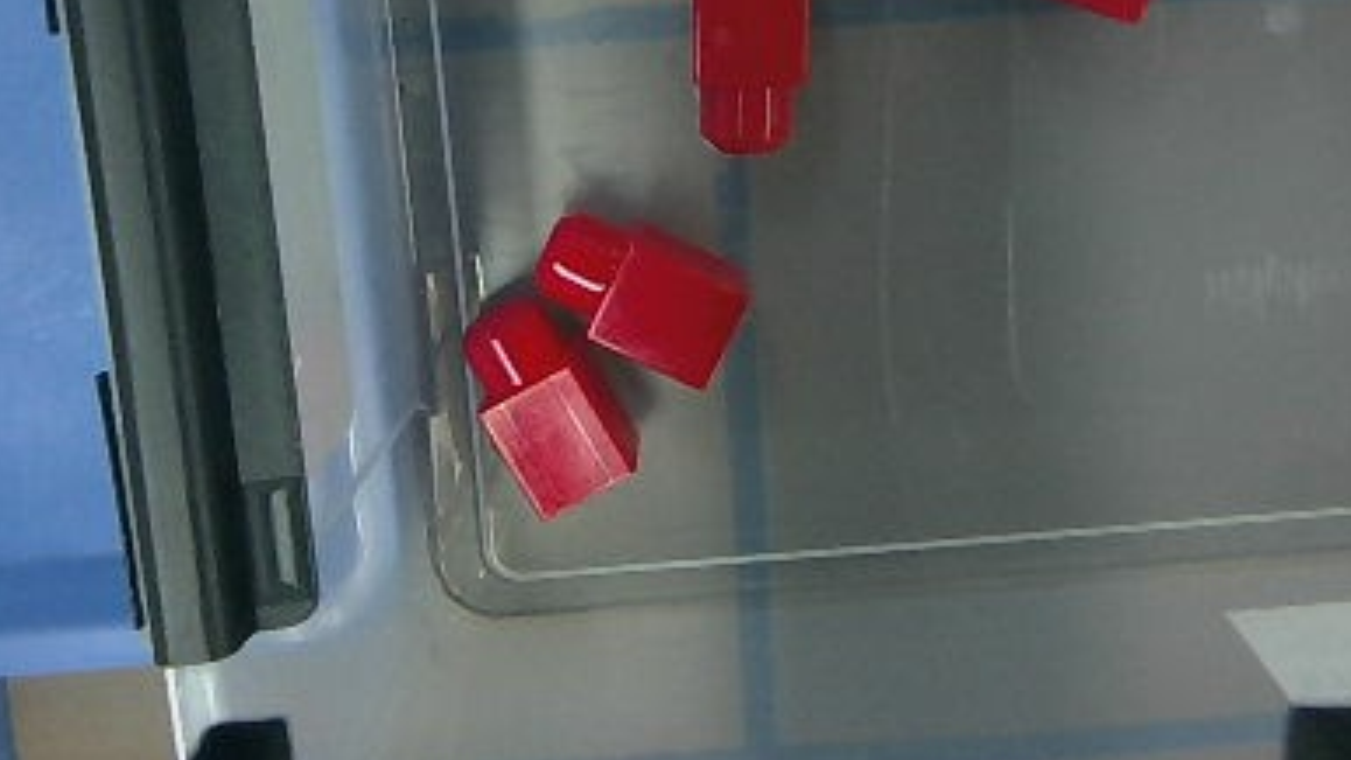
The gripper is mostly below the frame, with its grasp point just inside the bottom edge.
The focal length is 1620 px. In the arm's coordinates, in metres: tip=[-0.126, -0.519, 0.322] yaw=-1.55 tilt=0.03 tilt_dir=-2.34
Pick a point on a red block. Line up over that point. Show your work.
Red block: pixel (663, 299)
Going straight down, the gripper lands at: (684, 220)
Gap right in the picture: about -0.007 m
Gap up in the picture: about -0.016 m
Picture right, in the arm's axes = (cos(yaw), sin(yaw)) = (cos(-1.55), sin(-1.55)) = (0.021, -1.000)
Picture up, in the arm's axes = (-sin(yaw), cos(yaw)) = (1.000, 0.021)
Move = gap right * picture right + gap up * picture up = -0.007 * (0.021, -1.000) + (-0.016) * (1.000, 0.021) = (-0.016, 0.007) m
Target = tip + move = (-0.126, -0.519) + (-0.016, 0.007) = (-0.142, -0.512) m
Distance to move = sqrt((-0.016)^2 + 0.007^2) = 0.017 m
Lined up already (within 0.02 m)? 0.017 < 0.02, so yes
